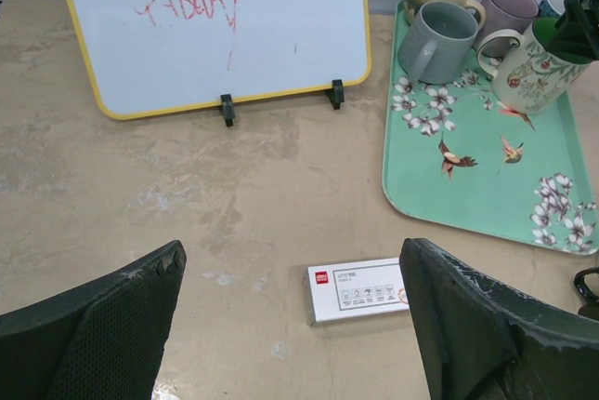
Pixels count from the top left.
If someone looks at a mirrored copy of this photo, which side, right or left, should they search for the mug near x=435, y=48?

left

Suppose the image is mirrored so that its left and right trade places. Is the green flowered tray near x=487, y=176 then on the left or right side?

left

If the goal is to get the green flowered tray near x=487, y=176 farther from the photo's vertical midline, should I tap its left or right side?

left

